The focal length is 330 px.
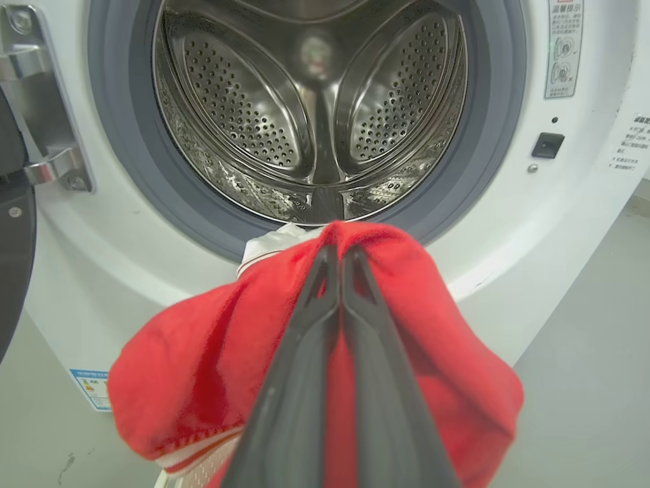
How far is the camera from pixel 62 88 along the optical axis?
25.7 cm

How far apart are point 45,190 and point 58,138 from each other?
1.99 inches

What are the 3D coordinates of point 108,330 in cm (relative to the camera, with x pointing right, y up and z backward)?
(-25.1, -10.0, -40.0)

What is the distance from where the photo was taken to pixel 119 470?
1.599ft

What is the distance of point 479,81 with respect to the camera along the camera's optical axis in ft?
0.89

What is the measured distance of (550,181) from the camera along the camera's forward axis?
0.30 metres

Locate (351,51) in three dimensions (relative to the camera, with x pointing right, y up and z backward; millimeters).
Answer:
(46, 347, -584)

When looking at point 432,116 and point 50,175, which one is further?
point 432,116

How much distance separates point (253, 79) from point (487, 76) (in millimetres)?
483

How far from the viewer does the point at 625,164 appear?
271 mm

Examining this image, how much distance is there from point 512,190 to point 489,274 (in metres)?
0.10

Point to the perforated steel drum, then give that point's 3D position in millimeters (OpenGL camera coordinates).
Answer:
[315,115], at (-20, 252, -650)

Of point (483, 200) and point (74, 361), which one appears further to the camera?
point (74, 361)

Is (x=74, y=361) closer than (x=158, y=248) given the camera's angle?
No

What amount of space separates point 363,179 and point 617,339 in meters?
0.70

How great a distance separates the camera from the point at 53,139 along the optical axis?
279 millimetres

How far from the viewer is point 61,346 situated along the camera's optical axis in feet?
1.38

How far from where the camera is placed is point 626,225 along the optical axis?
1.14 m
